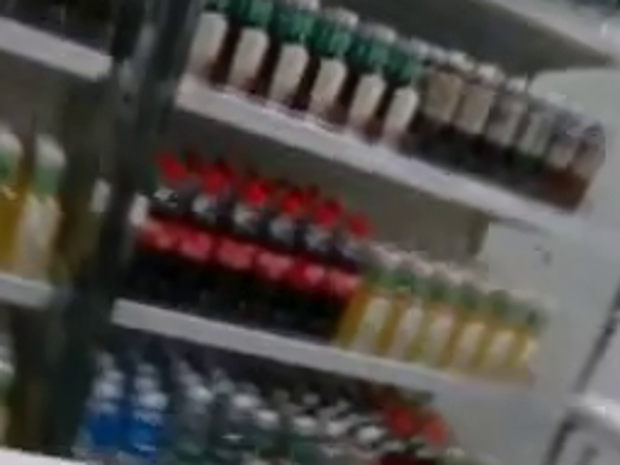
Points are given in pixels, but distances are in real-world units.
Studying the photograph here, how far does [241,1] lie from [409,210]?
0.702m

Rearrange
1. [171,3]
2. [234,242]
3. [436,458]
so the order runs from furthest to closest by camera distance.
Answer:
[436,458]
[234,242]
[171,3]

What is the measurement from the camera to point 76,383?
118.2 cm

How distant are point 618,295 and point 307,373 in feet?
2.027

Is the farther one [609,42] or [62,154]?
[609,42]

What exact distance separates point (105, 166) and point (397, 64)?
55.0 cm

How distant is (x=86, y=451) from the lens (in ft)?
4.191

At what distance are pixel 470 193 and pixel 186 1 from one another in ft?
2.096

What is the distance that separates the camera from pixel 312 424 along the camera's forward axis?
147.7 centimetres

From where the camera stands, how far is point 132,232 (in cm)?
116.5

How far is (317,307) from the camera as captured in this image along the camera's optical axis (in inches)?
57.00

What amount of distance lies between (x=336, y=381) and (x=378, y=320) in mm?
284

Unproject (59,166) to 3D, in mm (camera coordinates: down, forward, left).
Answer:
(-101, 1214, 386)

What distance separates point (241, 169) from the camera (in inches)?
62.32

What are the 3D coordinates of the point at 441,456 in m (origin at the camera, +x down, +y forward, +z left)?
(0.441, 1.580, -0.256)

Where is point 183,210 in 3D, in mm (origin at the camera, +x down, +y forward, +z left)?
(-34, 1302, 208)

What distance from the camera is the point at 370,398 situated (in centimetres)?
166.9

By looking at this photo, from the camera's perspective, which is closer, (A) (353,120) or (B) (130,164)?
(B) (130,164)

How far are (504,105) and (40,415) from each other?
0.968 meters

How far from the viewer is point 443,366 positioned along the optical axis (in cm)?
156.4

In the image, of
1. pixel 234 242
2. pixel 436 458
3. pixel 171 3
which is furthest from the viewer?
pixel 436 458

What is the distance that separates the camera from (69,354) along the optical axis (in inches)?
45.72

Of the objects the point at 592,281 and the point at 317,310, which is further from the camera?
the point at 592,281
